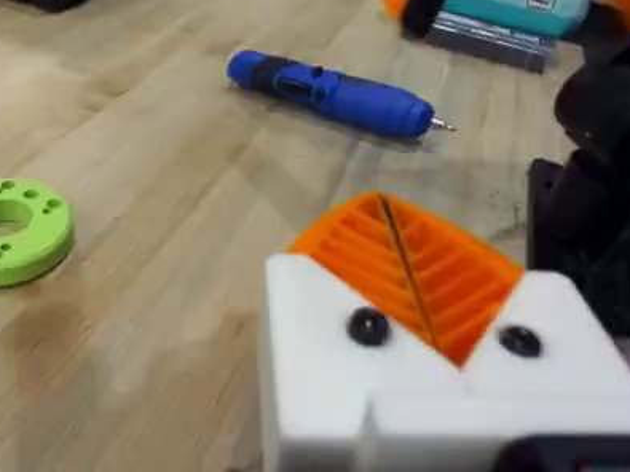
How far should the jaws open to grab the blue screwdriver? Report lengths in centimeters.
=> 4.5
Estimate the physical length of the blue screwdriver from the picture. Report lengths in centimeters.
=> 23.4
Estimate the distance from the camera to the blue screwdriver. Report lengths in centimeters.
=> 55.1
